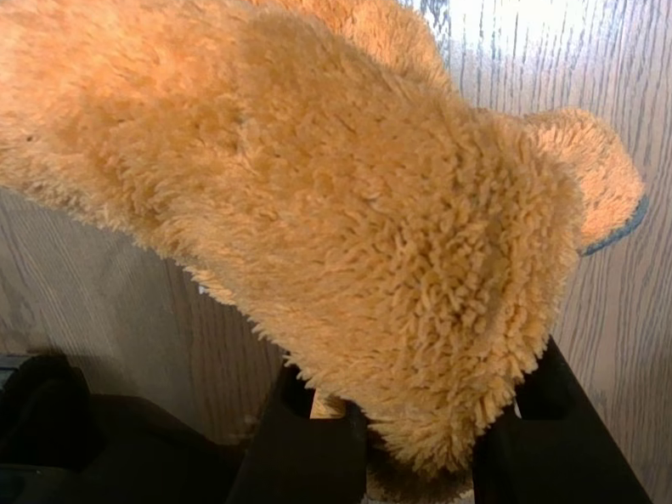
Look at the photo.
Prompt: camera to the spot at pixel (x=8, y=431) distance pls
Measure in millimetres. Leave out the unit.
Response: 456

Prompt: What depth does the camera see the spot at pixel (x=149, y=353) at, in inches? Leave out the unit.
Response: 21.3

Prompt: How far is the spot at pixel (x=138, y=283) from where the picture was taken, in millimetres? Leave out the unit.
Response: 512

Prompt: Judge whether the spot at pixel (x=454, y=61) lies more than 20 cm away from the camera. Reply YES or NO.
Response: YES

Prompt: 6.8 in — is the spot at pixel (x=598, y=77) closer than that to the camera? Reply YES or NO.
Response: NO

